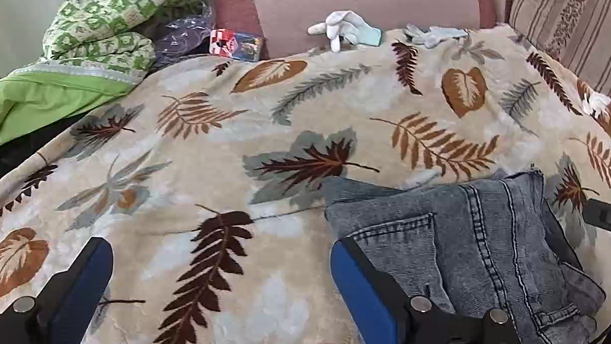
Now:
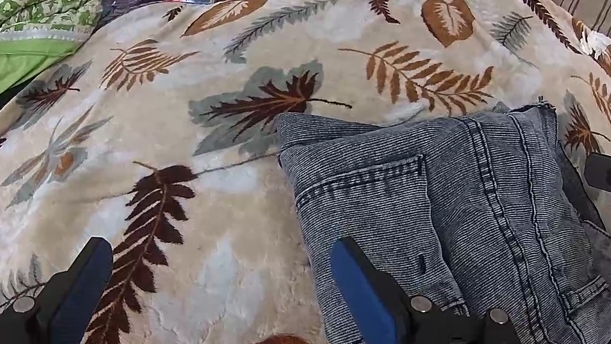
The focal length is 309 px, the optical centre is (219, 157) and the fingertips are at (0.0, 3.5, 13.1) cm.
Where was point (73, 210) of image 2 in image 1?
[140, 241]
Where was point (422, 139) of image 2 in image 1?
[432, 201]
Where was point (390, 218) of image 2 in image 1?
[406, 258]
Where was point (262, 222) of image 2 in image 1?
[307, 260]
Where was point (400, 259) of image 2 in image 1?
[412, 287]
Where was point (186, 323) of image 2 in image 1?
[245, 335]
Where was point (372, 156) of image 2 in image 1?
[396, 213]
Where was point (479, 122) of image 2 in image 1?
[476, 189]
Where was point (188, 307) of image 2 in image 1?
[247, 324]
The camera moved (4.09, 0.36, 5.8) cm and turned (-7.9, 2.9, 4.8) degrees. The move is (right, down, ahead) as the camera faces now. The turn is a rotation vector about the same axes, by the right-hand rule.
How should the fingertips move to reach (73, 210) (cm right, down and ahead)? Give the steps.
In image 1: (140, 241)
Lens distortion: too large to triangulate
Depth: about 25.7 cm
Right of the camera: about -13.4 cm
Down from the camera: about 4.9 cm
Offset = (right, down, depth) - fingertips = (-13.4, 4.9, 25.7) - (0.0, 3.5, 13.1) = (-13.4, 1.4, 12.6) cm
Would closing now pinch that exact spot? no
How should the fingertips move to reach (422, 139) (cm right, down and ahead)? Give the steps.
In image 1: (432, 201)
Lens distortion: too large to triangulate
Depth: about 14.8 cm
Right of the camera: about 11.6 cm
Down from the camera: about -1.0 cm
Offset = (right, down, depth) - fingertips = (11.6, -1.0, 14.8) - (0.0, 3.5, 13.1) = (11.6, -4.5, 1.7) cm
Would closing now pinch that exact spot? no
